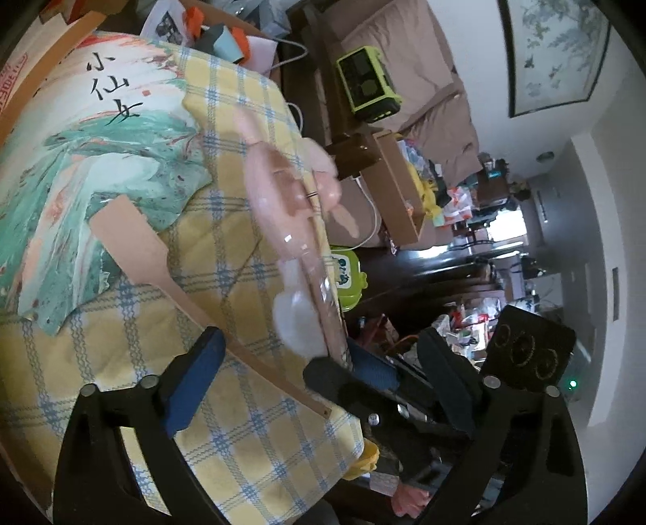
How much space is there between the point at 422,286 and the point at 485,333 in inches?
29.82

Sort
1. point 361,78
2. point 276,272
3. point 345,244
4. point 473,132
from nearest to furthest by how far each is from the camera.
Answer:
point 276,272 < point 361,78 < point 345,244 < point 473,132

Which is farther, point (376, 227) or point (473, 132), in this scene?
point (473, 132)

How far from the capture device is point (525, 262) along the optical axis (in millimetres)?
2157

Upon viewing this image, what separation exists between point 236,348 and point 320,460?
125mm

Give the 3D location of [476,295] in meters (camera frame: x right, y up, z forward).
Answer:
(1.246, -0.276, 1.715)

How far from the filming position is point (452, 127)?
109.0 centimetres

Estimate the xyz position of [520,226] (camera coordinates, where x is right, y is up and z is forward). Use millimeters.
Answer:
(3074, 524, 2921)

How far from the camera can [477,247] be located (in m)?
3.41

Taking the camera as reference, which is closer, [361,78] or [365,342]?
[361,78]

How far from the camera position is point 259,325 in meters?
0.15

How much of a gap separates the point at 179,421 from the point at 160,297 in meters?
0.07

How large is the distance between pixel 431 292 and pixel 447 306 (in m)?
0.27

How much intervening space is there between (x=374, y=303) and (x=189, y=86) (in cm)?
143.4

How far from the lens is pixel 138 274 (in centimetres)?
9.5

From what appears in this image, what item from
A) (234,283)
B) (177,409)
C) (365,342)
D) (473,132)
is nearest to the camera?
(177,409)

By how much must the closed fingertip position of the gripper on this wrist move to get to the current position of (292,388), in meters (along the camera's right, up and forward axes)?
(-0.019, -0.051, 0.019)

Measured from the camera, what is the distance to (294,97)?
1.459 ft

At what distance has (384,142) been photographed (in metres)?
0.80

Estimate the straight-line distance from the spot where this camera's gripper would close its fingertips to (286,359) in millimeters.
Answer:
49

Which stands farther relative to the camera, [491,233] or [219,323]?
[491,233]

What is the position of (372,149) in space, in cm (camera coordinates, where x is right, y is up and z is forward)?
(8.8, 19.2, 39.3)

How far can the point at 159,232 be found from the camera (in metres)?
0.11

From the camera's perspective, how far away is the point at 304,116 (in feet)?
1.39

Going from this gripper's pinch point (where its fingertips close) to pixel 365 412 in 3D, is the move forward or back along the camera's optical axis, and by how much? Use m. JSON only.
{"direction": "back", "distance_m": 0.037}

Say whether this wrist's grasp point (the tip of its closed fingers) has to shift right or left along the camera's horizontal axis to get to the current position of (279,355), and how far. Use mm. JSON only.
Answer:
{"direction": "left", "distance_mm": 28}

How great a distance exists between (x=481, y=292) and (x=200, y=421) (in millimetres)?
2134
